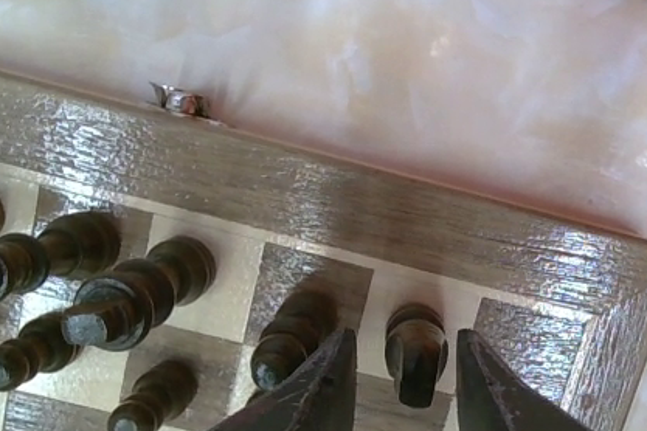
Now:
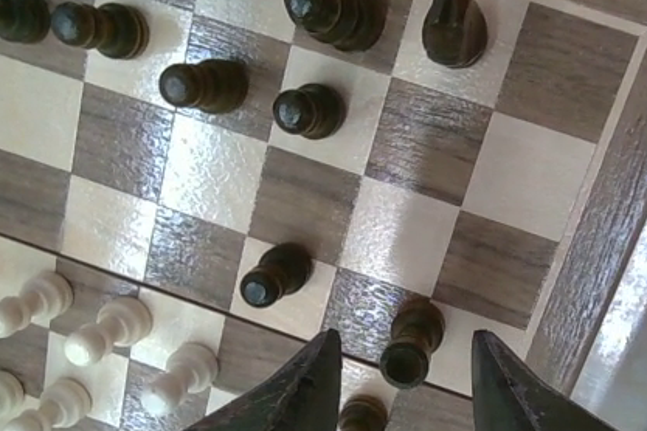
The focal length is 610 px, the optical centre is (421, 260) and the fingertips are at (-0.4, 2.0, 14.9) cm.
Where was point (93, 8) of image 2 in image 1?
[20, 341]
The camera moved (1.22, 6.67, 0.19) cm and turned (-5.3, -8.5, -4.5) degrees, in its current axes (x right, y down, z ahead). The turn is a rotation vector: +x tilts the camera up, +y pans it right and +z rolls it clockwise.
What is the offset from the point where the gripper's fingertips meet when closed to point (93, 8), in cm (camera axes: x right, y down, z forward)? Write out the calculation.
In image 1: (20, 341)
Lens distortion: small
Corrected for the turn = (20, 341) rotated by (5.3, 8.5, 4.5) degrees = (138, 254)
Shift in y = 254 - 8 = 246 px
Pixels from centre = 254 - 260 = -6 px
Depth = (focal length * move down - pixels from centre * move ahead) / shift = (610 * 6.67 - (-6) * 0.19) / 246 = (4068.7 - (-1.14)) / 246 = 4069.84 / 246 = 16.5 cm
Right of the camera: about -9.0 cm
Down from the camera: about -6.9 cm
From the fingertips = (right, down, depth) - fingertips = (-9.0, -6.9, 16.5) - (-0.4, 2.0, 14.9) = (-8.6, -8.9, 1.6) cm
Would closing now pinch that exact spot? no
